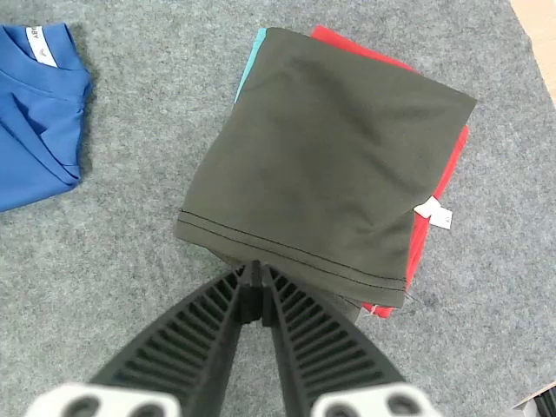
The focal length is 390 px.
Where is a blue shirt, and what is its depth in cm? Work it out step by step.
Position in the image: (34, 130)
Edge pixels: (46, 26), (46, 197)
Apparent size = 197 - 26 = 171 px
Physical size ≈ 12.8 cm
Distance = focal length × physical size / apparent size = 390 × 12.8 / 171 = 29.2 cm
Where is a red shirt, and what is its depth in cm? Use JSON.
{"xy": [419, 238], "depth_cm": 27.5}
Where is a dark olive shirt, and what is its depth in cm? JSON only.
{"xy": [329, 173], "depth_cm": 26.6}
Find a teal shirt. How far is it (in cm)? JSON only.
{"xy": [259, 45], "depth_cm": 29.9}
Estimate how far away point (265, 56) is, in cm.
29.0
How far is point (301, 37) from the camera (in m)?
0.289
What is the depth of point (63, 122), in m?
0.284
